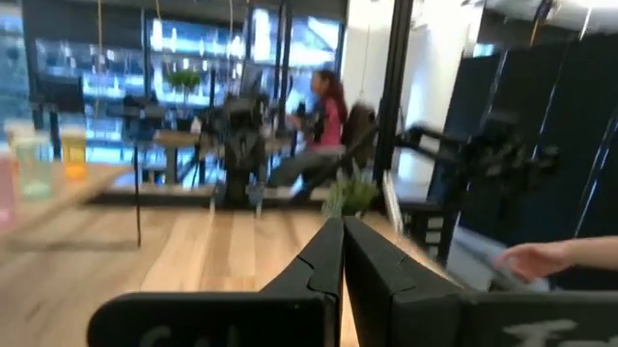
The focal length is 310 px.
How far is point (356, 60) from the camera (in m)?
4.077
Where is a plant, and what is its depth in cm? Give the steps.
Pixel: (352, 193)
Endpoints: (327, 215), (366, 177)
Apparent size = √((366 - 327)² + (215 - 177)²) = 54 px
Physical size ≈ 12.6 cm
Depth = focal length · physical size / apparent size = 310 · 12.6 / 54 = 72.3 cm
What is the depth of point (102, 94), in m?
3.562
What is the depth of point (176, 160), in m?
2.036
